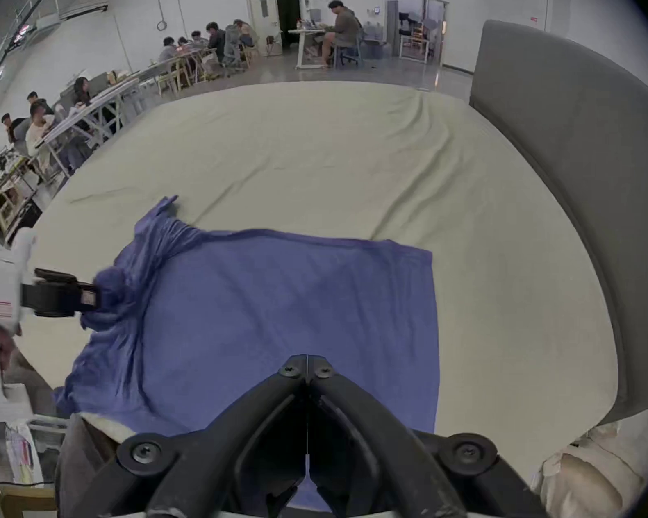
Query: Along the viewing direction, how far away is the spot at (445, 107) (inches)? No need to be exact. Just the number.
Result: 31
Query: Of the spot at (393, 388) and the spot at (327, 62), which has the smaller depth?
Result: spot at (393, 388)
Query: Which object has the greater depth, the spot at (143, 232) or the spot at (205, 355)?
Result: spot at (143, 232)
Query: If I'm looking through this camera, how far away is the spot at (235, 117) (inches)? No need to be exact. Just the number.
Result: 27
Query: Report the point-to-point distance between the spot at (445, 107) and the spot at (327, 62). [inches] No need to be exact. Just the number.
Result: 143
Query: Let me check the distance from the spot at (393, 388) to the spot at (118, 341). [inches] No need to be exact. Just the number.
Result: 16
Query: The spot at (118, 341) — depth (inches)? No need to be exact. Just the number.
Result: 10
